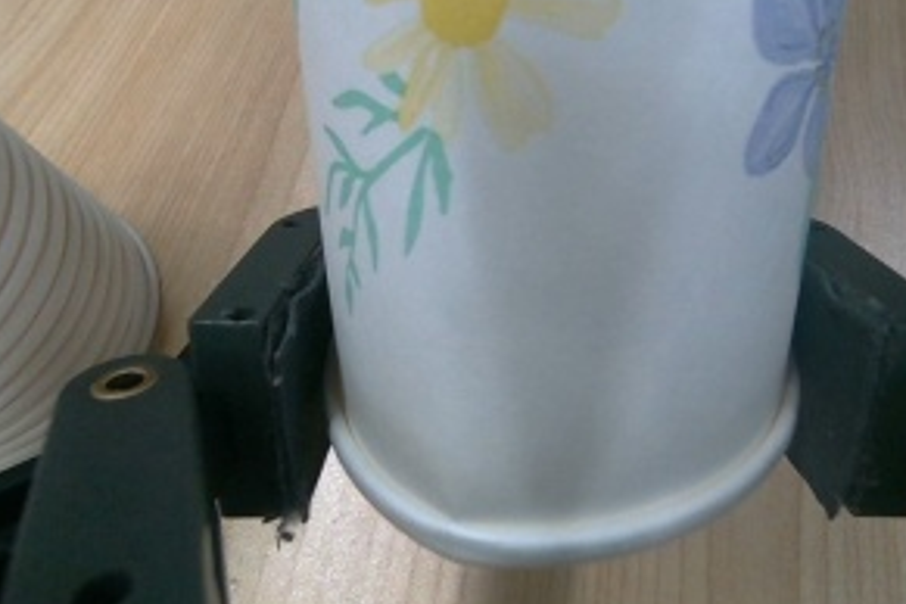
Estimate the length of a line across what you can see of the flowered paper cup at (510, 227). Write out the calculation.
Actual size ≈ 5.2 cm
Edge pixels: (322, 227), (807, 227)
Apparent size = 807 - 322 = 485 px
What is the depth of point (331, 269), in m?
0.075
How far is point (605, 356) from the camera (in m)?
0.066
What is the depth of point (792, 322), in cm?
8.0
